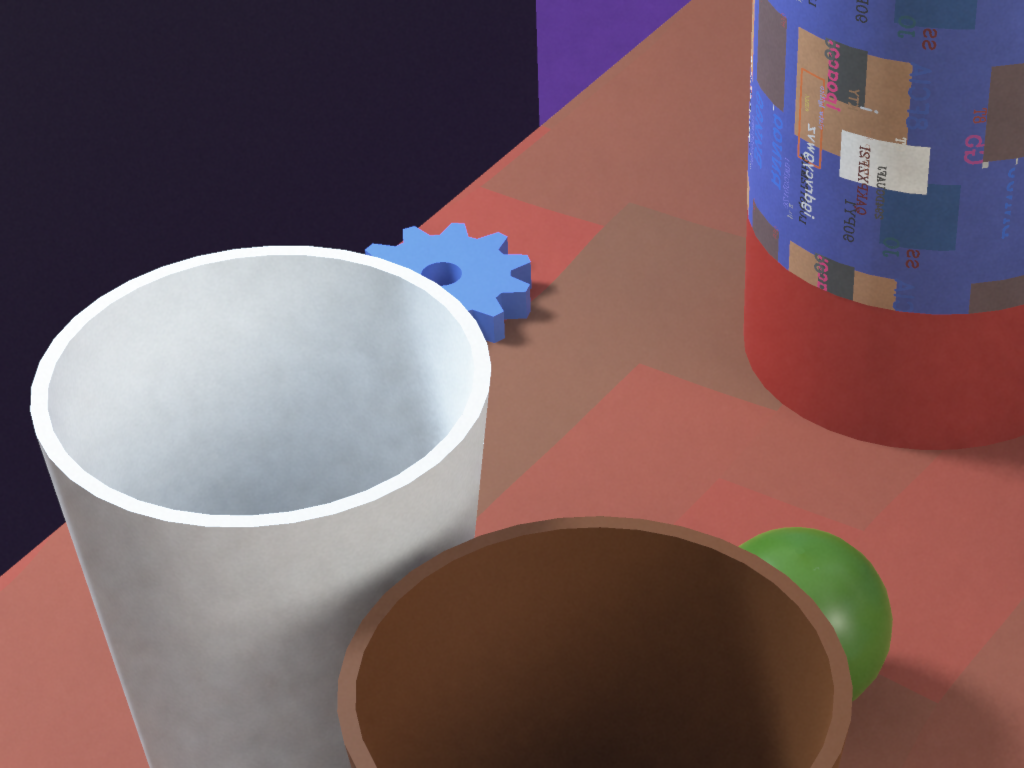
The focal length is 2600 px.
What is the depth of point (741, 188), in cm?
70.8
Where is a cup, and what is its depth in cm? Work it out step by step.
Pixel: (258, 434)
Edges: (61, 507), (477, 507)
Apparent size = 477 - 61 = 416 px
Real size ≈ 7.5 cm
Depth = focal length * real size / apparent size = 2600 * 7.5 / 416 = 46.9 cm
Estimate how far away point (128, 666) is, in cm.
48.1
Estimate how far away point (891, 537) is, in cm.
59.3
